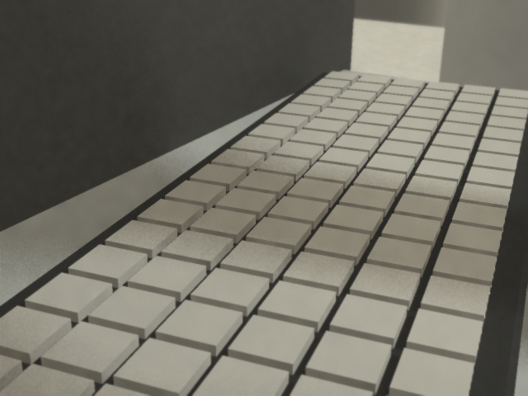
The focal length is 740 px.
Operator: Camera-to-keyboard at pixel x=304, y=259 range?
Robot: about 214 millimetres
Operator: Compared with the spot at x=221, y=157, is the spot at x=117, y=318 closer to the camera?
Robot: yes
Operator: Need depth of the spot at x=444, y=268 from the camera.
Robot: about 211 millimetres
Operator: How far is the spot at x=144, y=198 beyond the spot at x=282, y=351 as seen from the camera?
Robot: about 126 millimetres
Operator: What's the distance from my viewpoint to the spot at x=490, y=360?
Robot: about 175 millimetres
